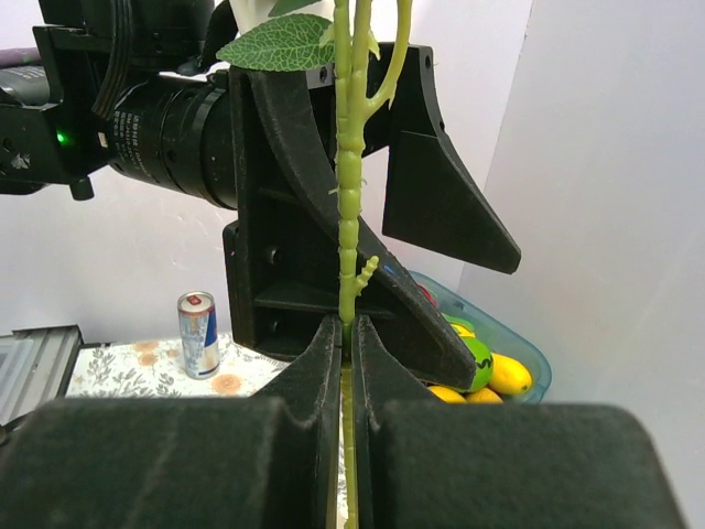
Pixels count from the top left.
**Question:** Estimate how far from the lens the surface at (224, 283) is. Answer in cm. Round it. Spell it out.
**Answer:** seventy-seven centimetres

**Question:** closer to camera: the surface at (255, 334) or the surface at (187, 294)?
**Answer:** the surface at (255, 334)

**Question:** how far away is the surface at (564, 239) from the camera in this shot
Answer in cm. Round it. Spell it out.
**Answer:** sixty-six centimetres

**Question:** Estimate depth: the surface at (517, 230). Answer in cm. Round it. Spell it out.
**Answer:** seventy-five centimetres

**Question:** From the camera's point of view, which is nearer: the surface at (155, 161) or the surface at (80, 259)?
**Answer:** the surface at (155, 161)

